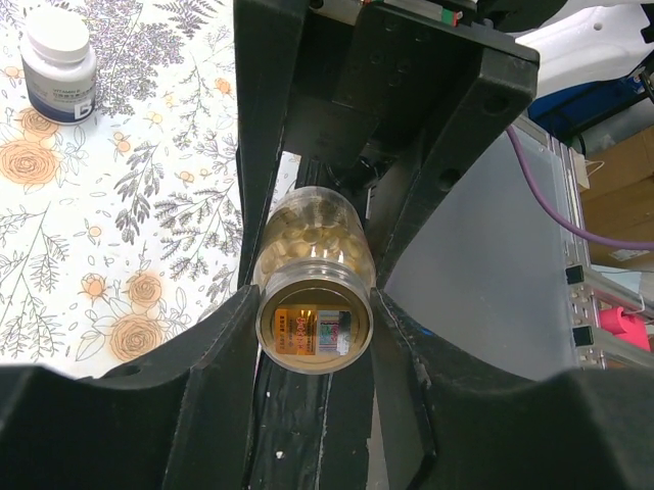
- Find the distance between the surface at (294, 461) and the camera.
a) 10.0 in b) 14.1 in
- b) 14.1 in
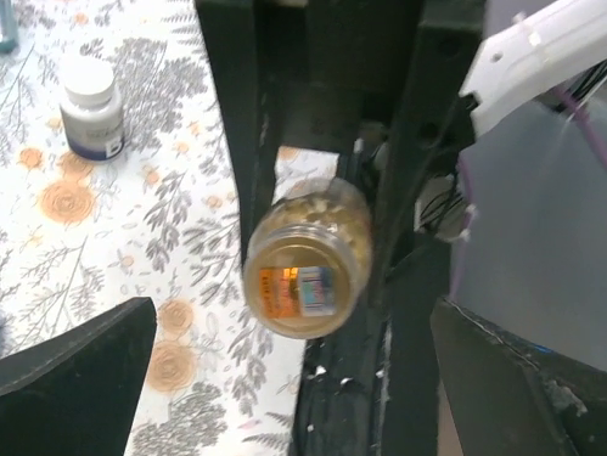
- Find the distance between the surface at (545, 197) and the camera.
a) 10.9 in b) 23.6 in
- b) 23.6 in
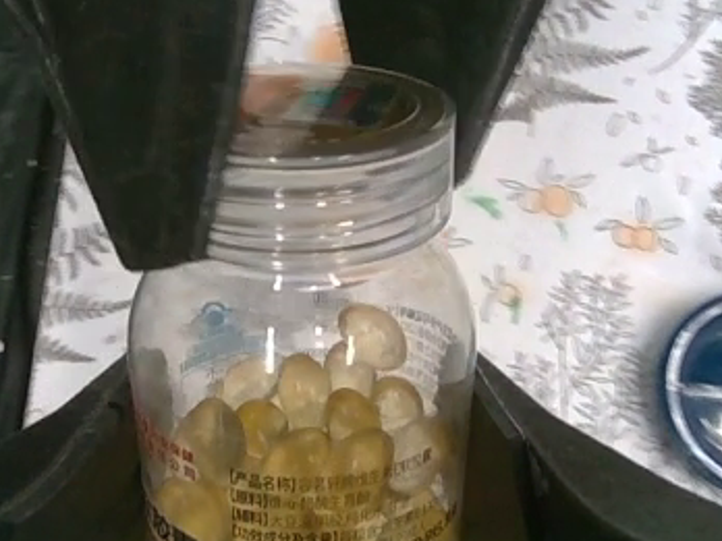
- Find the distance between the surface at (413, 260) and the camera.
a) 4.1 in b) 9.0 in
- a) 4.1 in
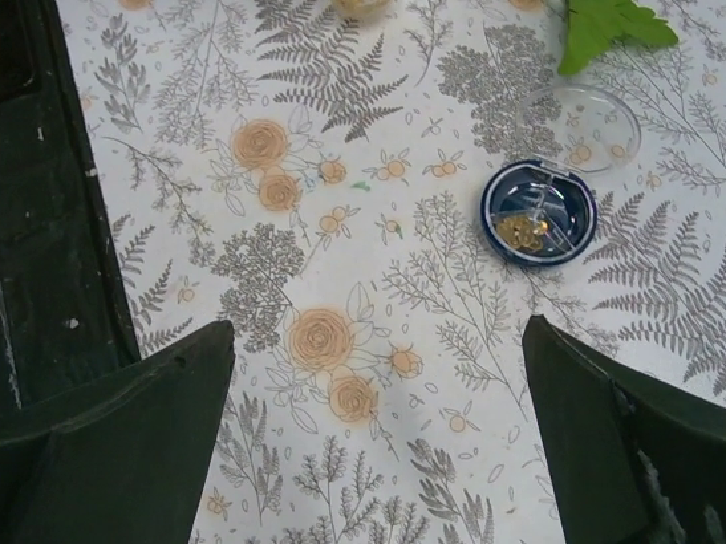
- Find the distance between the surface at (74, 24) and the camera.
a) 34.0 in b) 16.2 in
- b) 16.2 in
